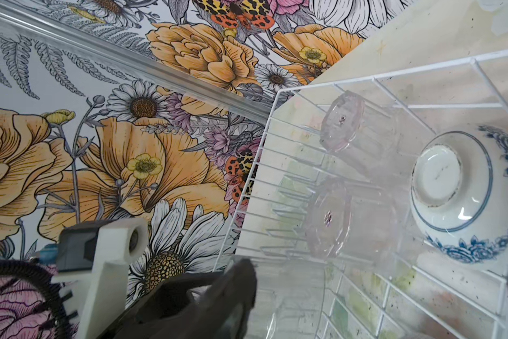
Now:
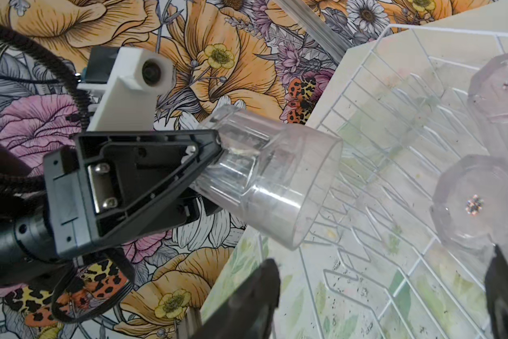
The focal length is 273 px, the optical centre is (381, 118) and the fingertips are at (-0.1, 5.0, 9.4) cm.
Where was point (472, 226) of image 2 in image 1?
[328, 235]
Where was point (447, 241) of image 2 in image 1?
[322, 253]
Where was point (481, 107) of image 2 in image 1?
[328, 144]
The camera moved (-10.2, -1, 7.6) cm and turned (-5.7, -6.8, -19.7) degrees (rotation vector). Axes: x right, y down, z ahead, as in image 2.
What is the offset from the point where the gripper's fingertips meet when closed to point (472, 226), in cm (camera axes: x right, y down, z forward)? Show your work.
In image 1: (328, 235)
Lens distortion: small
With the camera's turn undone = (328, 235) rotated by (5.7, 6.8, 19.7) degrees = (332, 185)
Parallax in x = 332 − 472 = -140 px
Pixels from centre = 332 − 381 = -49 px
Depth = (focal length × move right − pixels from centre × move ahead) / parallax = (273 × (-10.2) − (-49) × 7.6) / (-140) = (-2784.6 − (-372.4)) / (-140) = -2412.2 / (-140) = 17.2 cm
Right of the camera ≈ 5.7 cm
Down from the camera ≈ 6.4 cm
From the fingertips = (right, down, depth) − fingertips = (5.7, 6.4, 17.2) − (-0.1, 5.0, 9.4) = (5.8, 1.4, 7.8) cm
If I closed now, would that point be between the fingertips? no
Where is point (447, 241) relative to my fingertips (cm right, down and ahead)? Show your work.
In image 1: (322, 253)
Lens distortion: small
With the camera's turn undone = (322, 253) rotated by (5.7, 6.8, 19.7) degrees = (322, 198)
Parallax in x = 322 − 447 = -125 px
Pixels from centre = 322 − 381 = -59 px
Depth = (focal length × move right − pixels from centre × move ahead) / parallax = (273 × (-10.2) − (-59) × 7.6) / (-125) = (-2784.6 − (-448.4)) / (-125) = -2336.2 / (-125) = 18.7 cm
Right of the camera ≈ 4.5 cm
Down from the camera ≈ 7.8 cm
From the fingertips = (right, down, depth) − fingertips = (4.5, 7.8, 18.7) − (-0.1, 5.0, 9.4) = (4.6, 2.8, 9.3) cm
If I closed now, would that point be between the fingertips? no
